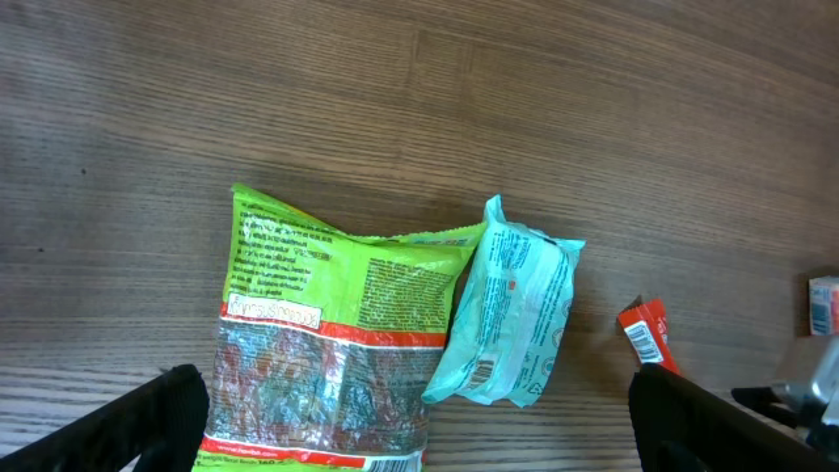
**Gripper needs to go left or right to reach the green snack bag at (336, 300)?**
left

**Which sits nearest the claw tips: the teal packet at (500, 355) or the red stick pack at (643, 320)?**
teal packet

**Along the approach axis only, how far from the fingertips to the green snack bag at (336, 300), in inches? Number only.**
4.7

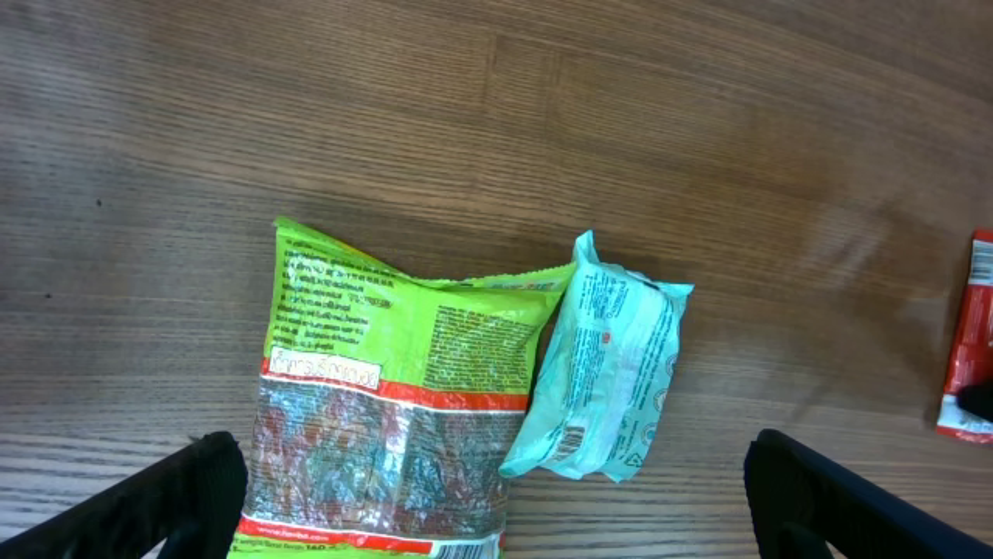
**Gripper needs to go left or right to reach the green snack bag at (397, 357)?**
left

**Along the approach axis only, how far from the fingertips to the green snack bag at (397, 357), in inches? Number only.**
4.7

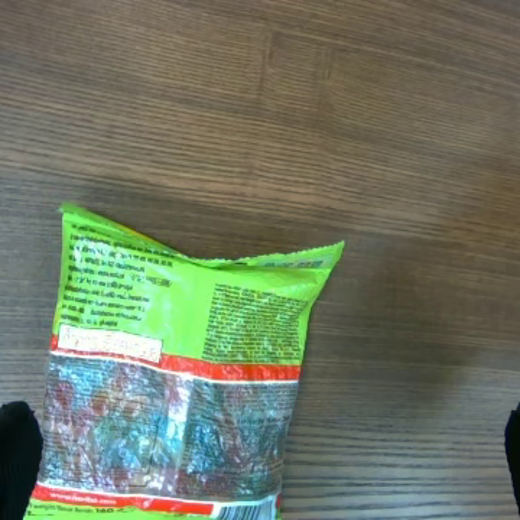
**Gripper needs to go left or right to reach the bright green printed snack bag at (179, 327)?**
left

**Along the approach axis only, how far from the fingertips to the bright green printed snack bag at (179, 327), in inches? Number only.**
4.7

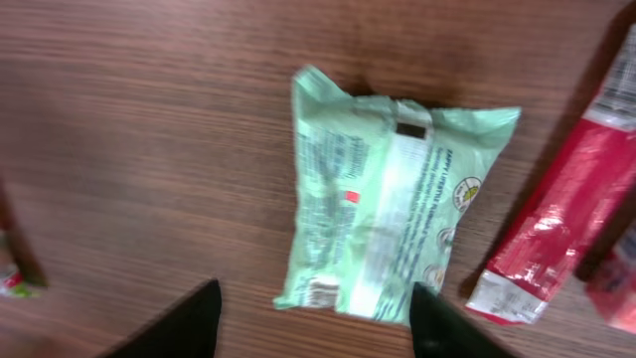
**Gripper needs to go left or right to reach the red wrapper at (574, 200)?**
right

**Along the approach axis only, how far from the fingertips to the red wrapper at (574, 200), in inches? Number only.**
1.8

